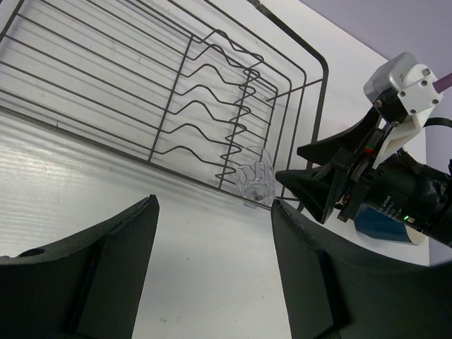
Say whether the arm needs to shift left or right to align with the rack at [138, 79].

left

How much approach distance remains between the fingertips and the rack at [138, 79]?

10.4 inches

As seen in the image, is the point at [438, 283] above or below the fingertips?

below

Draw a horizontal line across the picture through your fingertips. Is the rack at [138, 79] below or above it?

above

